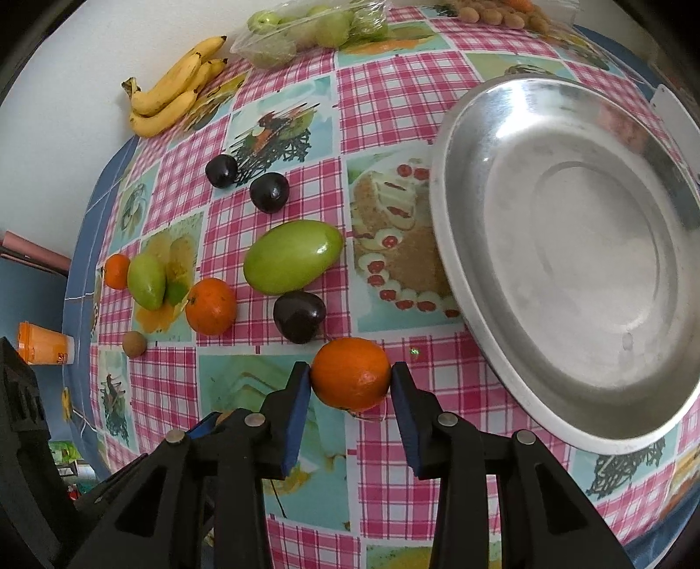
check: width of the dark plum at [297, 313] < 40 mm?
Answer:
yes
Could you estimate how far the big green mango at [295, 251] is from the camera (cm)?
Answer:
13.1 cm
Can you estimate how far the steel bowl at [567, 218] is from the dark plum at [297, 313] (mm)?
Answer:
168 mm
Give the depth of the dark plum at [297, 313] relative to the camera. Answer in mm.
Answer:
136 mm
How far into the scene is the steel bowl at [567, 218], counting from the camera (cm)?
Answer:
11.5 cm
